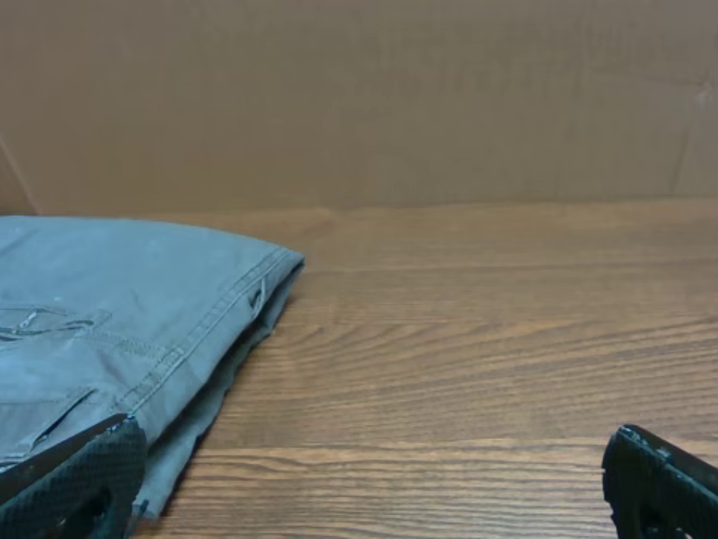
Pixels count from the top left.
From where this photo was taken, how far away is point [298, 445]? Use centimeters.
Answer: Depth: 30.2cm.
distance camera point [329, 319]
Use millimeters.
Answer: Approximately 414mm.
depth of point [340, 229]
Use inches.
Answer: I'd estimate 22.1in.
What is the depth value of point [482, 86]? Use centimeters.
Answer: About 53.0cm.
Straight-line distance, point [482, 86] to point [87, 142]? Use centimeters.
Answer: I get 45.8cm.
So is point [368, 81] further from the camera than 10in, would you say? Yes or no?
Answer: yes
